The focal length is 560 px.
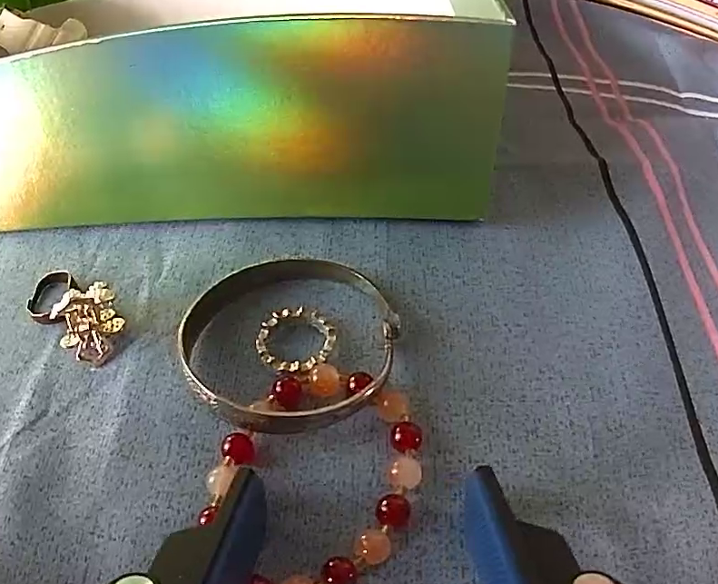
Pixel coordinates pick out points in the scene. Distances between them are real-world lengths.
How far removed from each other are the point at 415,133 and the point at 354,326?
0.198ft

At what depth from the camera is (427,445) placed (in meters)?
0.133

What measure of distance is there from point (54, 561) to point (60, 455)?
0.099ft

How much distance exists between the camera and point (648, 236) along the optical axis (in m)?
0.186

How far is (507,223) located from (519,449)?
0.086 metres

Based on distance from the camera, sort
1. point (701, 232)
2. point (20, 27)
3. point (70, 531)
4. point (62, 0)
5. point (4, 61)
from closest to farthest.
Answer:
point (70, 531), point (4, 61), point (701, 232), point (20, 27), point (62, 0)

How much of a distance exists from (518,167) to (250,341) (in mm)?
126

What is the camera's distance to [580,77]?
27.3 cm

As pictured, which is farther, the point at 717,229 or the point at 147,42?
the point at 717,229

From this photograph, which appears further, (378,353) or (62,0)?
(62,0)

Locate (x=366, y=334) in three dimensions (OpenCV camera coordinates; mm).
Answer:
(2, 12, 158)

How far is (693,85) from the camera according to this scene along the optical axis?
0.274m

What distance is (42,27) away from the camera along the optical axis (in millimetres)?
244

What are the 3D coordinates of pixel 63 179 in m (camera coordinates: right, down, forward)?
(-0.102, -0.041, 0.173)

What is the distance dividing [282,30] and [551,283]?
11.0cm

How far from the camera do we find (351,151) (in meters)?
0.168

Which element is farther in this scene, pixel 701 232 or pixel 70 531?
pixel 701 232

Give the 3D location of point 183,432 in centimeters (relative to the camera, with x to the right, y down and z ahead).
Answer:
(-4.5, 3.6, 13.6)

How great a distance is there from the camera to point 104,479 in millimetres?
126

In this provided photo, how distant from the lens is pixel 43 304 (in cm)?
16.7

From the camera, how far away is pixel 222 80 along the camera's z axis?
0.489ft

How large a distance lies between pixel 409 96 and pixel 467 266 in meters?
0.056

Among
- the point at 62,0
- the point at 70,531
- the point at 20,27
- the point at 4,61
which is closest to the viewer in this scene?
the point at 70,531
